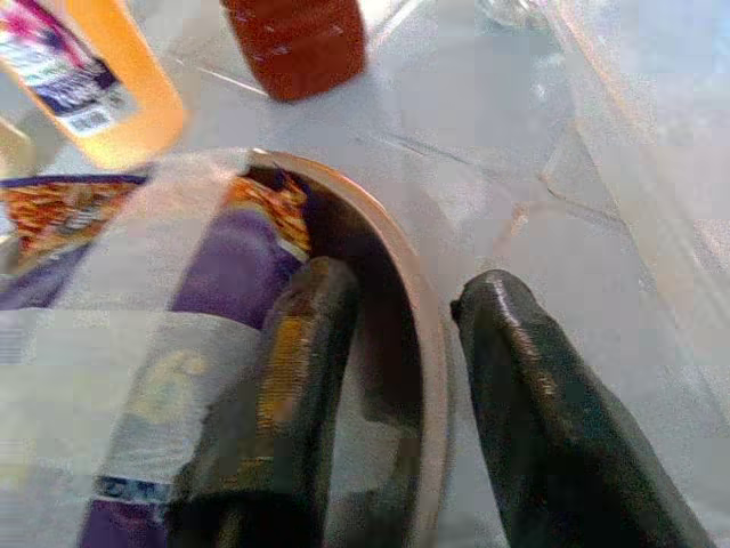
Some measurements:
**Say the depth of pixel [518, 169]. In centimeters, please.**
Somewhere near 15.5 centimeters.

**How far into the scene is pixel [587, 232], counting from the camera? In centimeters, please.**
Roughly 13.4 centimeters from the viewpoint.

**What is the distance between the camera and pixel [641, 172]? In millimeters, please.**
The camera is 138 millimeters from pixel [641, 172].

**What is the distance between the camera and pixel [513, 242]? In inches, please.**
Looks like 5.4 inches.

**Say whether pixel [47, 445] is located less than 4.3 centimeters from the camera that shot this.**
No.

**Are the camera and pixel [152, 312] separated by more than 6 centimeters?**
Yes.

